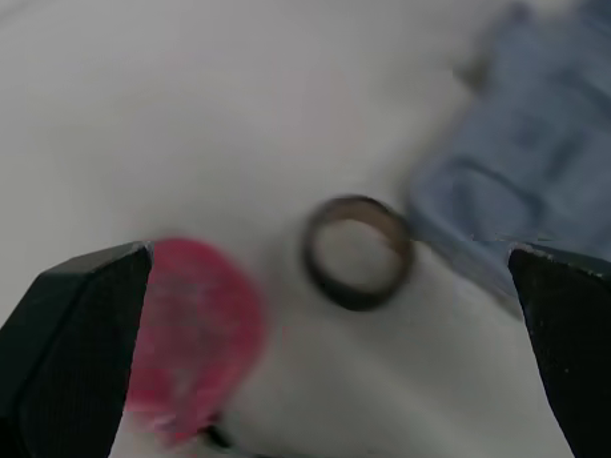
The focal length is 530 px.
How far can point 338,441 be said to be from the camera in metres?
0.17

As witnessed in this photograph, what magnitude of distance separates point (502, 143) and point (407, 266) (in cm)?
7.8

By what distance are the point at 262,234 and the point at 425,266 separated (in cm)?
6.3

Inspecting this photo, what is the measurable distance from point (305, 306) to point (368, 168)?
0.225 ft

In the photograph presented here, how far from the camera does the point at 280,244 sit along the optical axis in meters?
0.20

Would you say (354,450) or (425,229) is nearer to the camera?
(354,450)

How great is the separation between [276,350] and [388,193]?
8.0cm

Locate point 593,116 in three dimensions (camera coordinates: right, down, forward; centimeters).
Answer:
(13.7, -5.4, 25.3)

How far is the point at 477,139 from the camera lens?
229mm

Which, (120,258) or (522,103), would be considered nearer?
(120,258)

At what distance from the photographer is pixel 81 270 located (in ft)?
0.25

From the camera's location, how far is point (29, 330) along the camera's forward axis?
6.3 cm

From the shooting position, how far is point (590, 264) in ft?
0.27

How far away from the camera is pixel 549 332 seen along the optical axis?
90 mm

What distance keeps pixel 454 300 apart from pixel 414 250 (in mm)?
23

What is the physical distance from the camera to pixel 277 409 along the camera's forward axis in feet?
0.56

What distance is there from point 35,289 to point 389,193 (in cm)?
16.4

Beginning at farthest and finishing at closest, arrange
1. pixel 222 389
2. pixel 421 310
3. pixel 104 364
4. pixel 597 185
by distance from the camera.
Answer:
pixel 597 185 > pixel 421 310 > pixel 222 389 > pixel 104 364

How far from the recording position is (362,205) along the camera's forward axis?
0.694ft

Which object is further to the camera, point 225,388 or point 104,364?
point 225,388

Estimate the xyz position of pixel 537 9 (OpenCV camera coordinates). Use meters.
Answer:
(0.134, -0.127, 0.304)

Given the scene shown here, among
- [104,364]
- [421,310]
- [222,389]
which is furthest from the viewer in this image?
[421,310]

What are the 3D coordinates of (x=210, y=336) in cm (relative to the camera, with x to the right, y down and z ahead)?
(-3.0, 3.3, 16.4)
